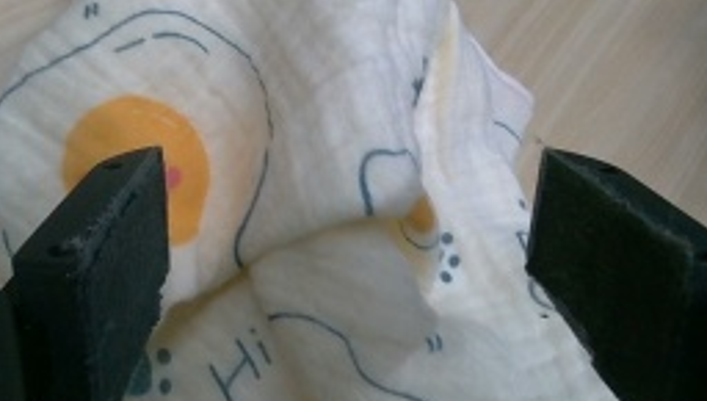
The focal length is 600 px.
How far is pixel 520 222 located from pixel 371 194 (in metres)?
0.077

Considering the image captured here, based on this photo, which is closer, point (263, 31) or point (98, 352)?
point (98, 352)

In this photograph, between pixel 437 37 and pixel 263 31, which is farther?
pixel 437 37

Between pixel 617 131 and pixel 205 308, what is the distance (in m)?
0.173

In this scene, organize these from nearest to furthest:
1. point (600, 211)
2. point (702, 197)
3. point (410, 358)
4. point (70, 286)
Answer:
point (70, 286), point (600, 211), point (410, 358), point (702, 197)

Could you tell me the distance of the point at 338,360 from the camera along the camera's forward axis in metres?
0.110

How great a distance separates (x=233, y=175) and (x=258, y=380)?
1.73 inches

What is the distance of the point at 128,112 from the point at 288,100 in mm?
33

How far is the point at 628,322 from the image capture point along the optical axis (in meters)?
0.083

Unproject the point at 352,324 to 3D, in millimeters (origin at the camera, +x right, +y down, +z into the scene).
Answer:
(-1, 22, 111)

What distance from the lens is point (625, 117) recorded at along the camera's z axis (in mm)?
238

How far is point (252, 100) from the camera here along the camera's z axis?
13.4 centimetres

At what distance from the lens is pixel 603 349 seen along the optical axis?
8.9 cm

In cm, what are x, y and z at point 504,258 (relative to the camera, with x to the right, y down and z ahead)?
(3.9, 1.5, 16.5)

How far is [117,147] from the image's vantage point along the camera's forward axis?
11.6 centimetres

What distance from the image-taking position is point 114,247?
74 mm

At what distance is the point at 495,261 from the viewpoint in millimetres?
165

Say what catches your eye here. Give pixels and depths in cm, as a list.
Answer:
- cloth (307,81): 11.9 cm
